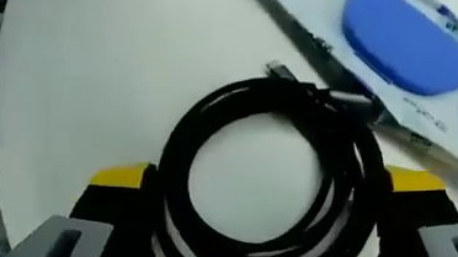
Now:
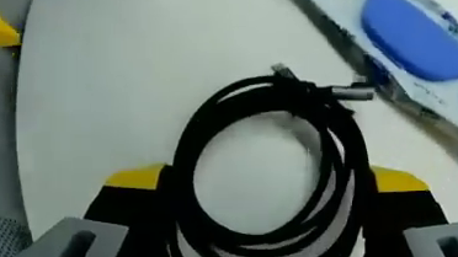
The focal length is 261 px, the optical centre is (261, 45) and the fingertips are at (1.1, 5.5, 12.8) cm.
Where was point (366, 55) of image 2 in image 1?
[346, 70]
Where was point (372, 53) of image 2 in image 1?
[353, 67]
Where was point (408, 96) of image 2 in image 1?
[395, 120]
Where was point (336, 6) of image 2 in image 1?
[312, 8]
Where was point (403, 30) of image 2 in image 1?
[391, 32]
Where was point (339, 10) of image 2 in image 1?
[314, 13]
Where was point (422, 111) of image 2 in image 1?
[413, 136]
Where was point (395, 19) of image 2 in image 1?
[383, 19]
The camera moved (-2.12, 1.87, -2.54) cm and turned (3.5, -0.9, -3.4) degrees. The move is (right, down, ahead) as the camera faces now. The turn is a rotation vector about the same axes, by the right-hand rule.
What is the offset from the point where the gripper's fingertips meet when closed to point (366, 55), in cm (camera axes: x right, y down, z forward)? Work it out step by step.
Same point in image 1: (346, 70)
Lens distortion: small
Corrected for the turn = (346, 70) rotated by (-3.5, 0.9, 3.4) degrees = (349, 92)
Shift in y = 92 − 55 = 37 px
Pixels from centre = 92 − 45 = 47 px
Depth = (focal length × move down − pixels from centre × move ahead) ÷ shift = (261 × 1.87 − 47 × (-2.54)) ÷ 37 = (488.07 − (-119.38)) ÷ 37 = 607.45 ÷ 37 = 16.4 cm
Right of the camera ≈ 7.0 cm
Down from the camera ≈ 0.7 cm
From the fingertips = (right, down, depth) − fingertips = (7.0, 0.7, 16.4) − (1.1, 5.5, 12.8) = (5.9, -4.8, 3.6) cm
Would the fingertips close on that exact spot? no
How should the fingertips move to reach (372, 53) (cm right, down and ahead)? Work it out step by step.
Same point in image 1: (353, 67)
Lens distortion: small
Corrected for the turn = (353, 67) rotated by (-3.5, 0.9, 3.4) degrees = (356, 89)
Shift in y = 89 − 53 = 36 px
Pixels from centre = 89 − 45 = 44 px
Depth = (focal length × move down − pixels from centre × move ahead) ÷ shift = (261 × 1.87 − 44 × (-2.54)) ÷ 36 = (488.07 − (-111.76)) ÷ 36 = 599.83 ÷ 36 = 16.7 cm
Right of the camera ≈ 7.5 cm
Down from the camera ≈ 0.6 cm
From the fingertips = (right, down, depth) − fingertips = (7.5, 0.6, 16.7) − (1.1, 5.5, 12.8) = (6.4, -4.9, 3.9) cm
Would the fingertips close on that exact spot? no
